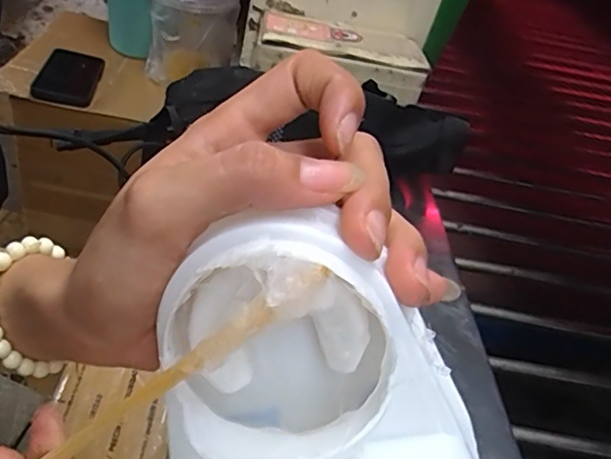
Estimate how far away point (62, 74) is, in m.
0.798
